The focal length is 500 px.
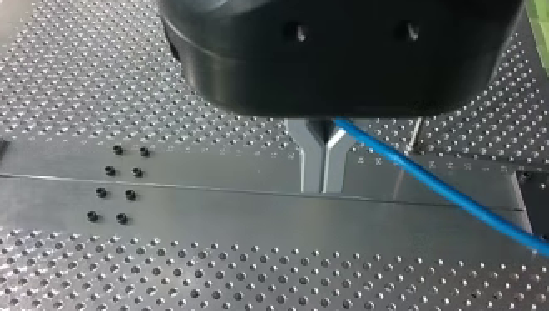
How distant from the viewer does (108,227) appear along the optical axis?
0.514 meters

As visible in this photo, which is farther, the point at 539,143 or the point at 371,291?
the point at 539,143

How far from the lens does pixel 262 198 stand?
0.537 meters

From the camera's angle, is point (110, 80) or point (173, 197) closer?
point (173, 197)

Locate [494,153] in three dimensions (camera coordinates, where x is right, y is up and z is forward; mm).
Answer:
(255, 2, 581)

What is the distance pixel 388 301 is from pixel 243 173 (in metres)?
0.204

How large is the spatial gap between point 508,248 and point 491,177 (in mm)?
91

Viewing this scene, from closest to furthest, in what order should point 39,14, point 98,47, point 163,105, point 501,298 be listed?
point 501,298 → point 163,105 → point 98,47 → point 39,14

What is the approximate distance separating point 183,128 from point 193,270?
18.8cm

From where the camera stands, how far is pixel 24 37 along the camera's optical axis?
715 millimetres

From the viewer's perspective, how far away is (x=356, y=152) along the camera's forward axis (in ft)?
1.909

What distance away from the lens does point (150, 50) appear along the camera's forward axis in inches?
27.55

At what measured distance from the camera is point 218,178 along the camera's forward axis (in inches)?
21.84

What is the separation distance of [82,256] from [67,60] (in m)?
0.309

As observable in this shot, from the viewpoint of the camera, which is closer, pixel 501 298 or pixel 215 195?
pixel 501 298

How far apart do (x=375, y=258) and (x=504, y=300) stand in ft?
0.400

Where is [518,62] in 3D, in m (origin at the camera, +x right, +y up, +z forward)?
(0.333, 0.127, 0.686)

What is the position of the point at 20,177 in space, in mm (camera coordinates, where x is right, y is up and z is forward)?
(-275, -23, 556)

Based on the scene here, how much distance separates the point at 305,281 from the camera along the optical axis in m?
0.480

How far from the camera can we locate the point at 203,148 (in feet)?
1.915

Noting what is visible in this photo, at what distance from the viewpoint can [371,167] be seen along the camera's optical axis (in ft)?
1.858

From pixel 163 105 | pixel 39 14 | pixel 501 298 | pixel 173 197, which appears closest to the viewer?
pixel 501 298

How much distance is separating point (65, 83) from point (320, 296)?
1.389 ft
